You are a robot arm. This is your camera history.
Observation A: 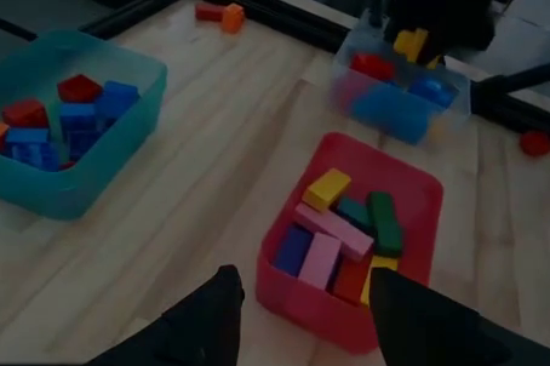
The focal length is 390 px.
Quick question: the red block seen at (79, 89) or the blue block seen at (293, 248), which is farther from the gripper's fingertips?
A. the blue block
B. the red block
B. the red block
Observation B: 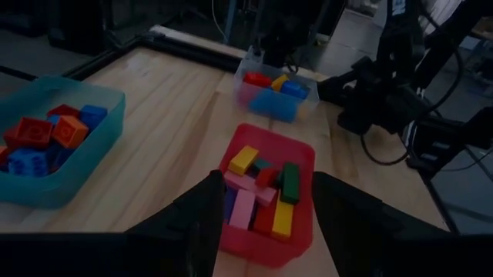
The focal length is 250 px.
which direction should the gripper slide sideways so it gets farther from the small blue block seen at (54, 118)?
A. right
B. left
A. right
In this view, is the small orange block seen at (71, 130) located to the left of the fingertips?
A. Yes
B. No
A. Yes
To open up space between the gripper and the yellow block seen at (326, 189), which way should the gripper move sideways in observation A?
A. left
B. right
A. left
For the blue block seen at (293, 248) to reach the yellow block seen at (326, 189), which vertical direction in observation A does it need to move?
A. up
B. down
A. up
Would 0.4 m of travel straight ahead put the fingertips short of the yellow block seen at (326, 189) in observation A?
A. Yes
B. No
B. No
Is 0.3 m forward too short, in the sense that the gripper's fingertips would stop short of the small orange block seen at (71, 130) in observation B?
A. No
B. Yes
A. No
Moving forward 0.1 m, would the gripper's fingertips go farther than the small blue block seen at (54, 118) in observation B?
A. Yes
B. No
B. No
